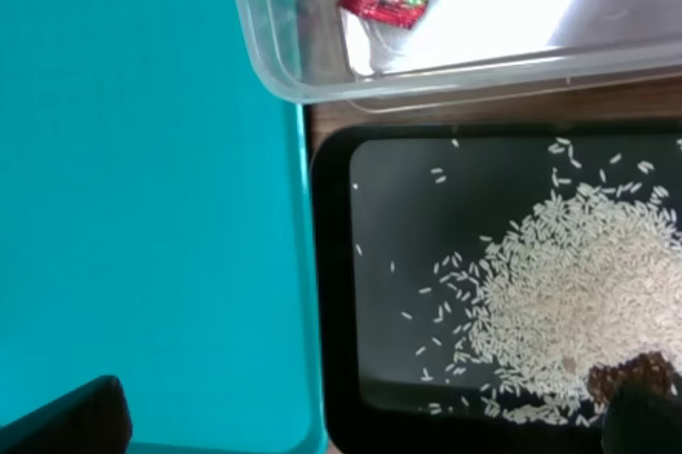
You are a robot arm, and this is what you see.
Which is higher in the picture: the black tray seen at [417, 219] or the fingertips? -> The black tray seen at [417, 219]
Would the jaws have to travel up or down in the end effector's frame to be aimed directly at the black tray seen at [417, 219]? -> Down
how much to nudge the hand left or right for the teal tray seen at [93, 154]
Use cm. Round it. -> 17 cm to the left
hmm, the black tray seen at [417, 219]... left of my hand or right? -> Right
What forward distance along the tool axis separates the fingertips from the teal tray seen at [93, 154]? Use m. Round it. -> 0.23 m
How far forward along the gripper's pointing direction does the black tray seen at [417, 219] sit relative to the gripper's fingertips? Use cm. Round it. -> 18 cm
